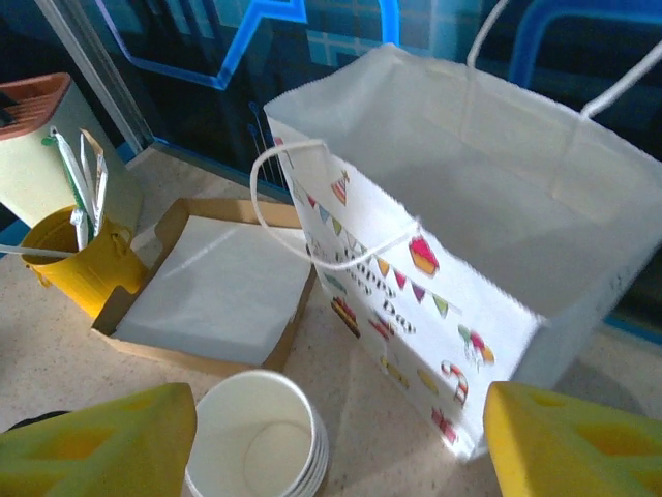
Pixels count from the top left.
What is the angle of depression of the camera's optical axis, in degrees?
50
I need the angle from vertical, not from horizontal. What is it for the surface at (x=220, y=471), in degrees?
4
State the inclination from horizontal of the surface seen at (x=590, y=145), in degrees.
16
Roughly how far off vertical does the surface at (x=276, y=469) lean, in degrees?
83
